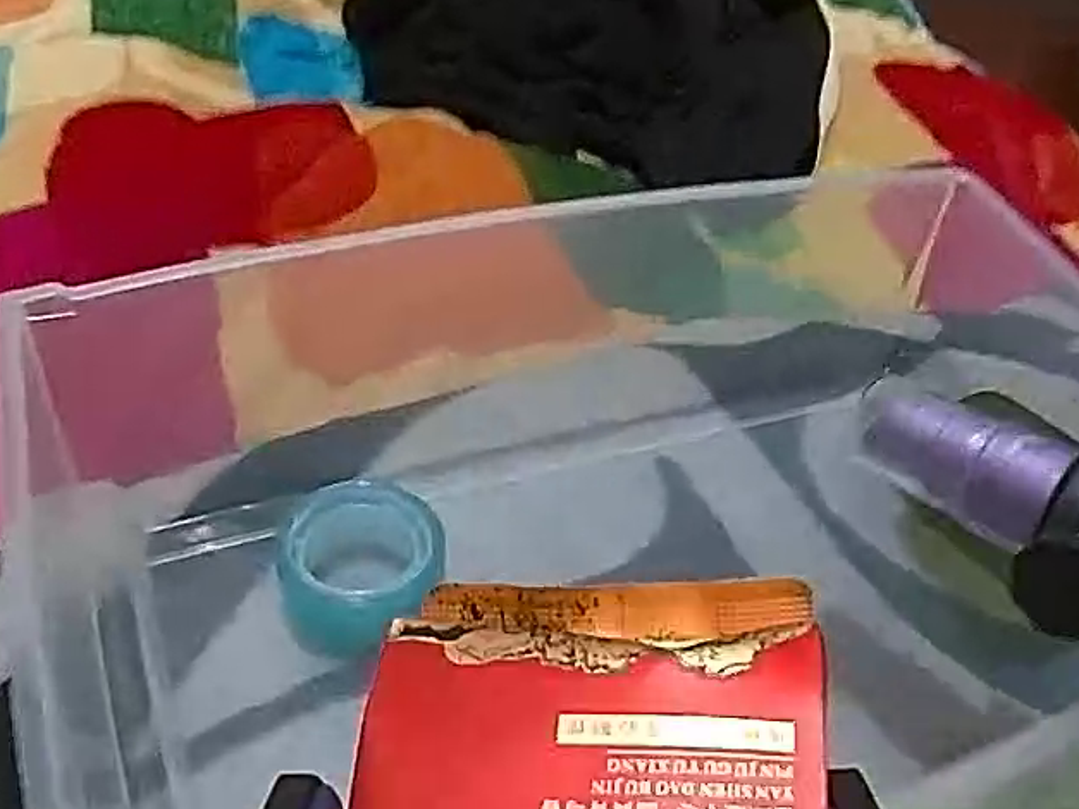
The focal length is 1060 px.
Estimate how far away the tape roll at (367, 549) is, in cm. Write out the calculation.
Physical size ≈ 4.1 cm
Opposite edges: (291, 624), (417, 498)
Apparent size = √((417 − 291)² + (624 − 498)²) = 178 px
Depth = focal length × physical size ÷ apparent size = 1060 × 4.1 ÷ 178 = 24.4 cm
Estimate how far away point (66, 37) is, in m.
0.509
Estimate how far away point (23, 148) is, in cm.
44.5
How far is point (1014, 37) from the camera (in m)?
1.897
